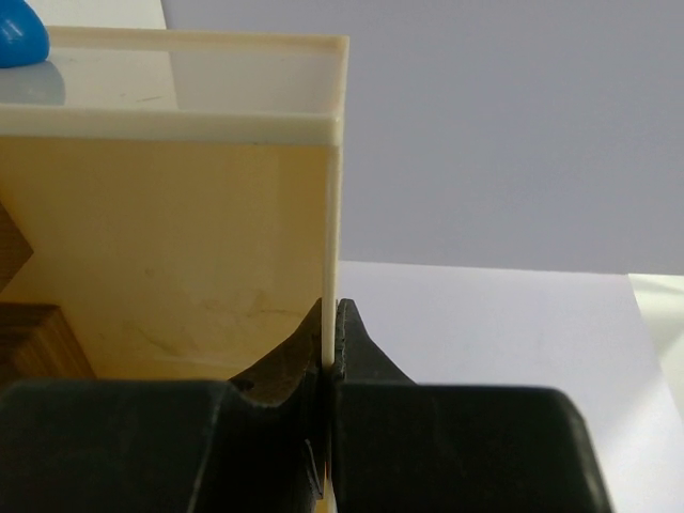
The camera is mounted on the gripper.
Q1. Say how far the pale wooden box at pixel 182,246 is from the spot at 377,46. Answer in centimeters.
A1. Around 37.5 cm.

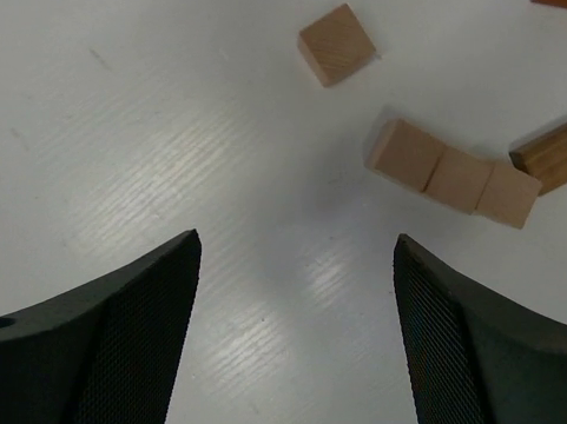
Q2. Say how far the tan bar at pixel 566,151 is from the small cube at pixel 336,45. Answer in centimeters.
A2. Around 15.1 cm.

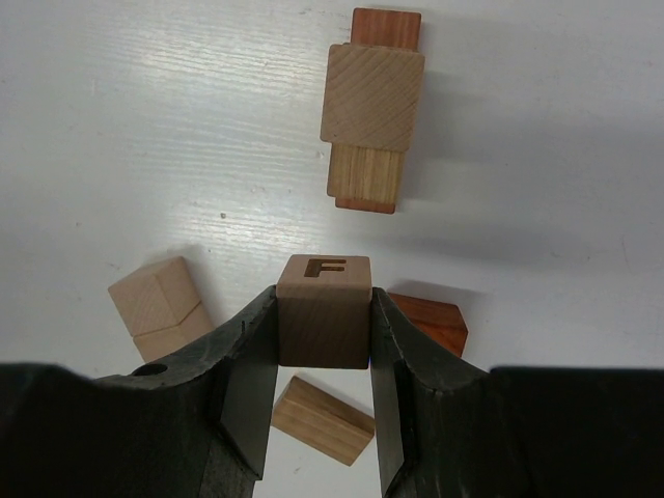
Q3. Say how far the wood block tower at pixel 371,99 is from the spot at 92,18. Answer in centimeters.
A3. Around 16.3 cm.

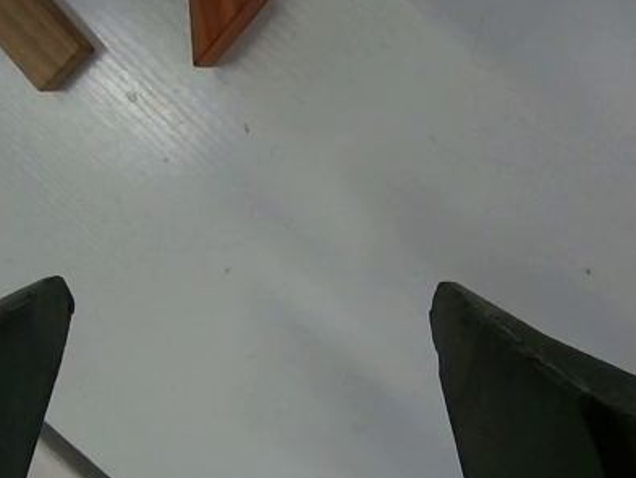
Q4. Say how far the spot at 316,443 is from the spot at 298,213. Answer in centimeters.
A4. Around 11.8 cm.

